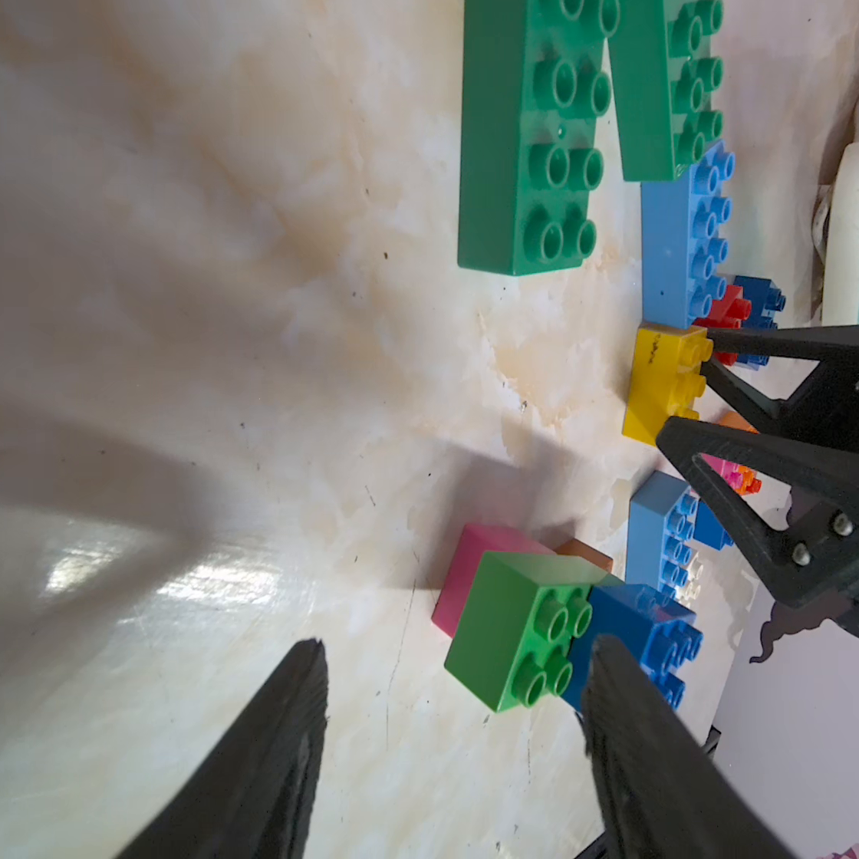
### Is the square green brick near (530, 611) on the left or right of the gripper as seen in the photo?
right

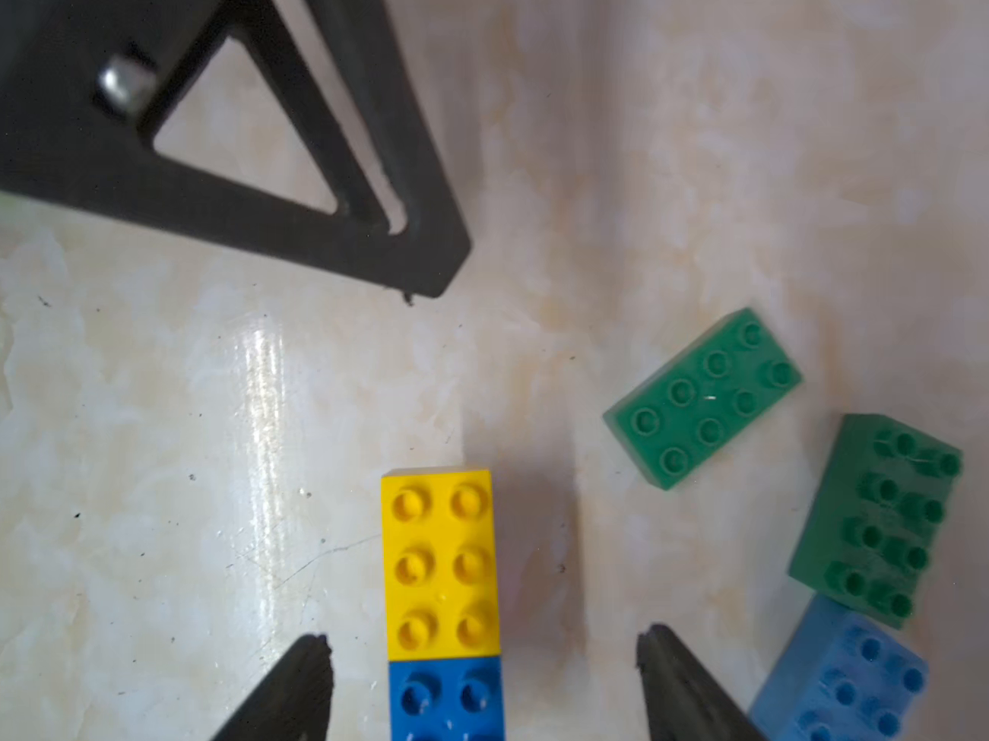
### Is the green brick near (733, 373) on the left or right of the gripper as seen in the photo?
right

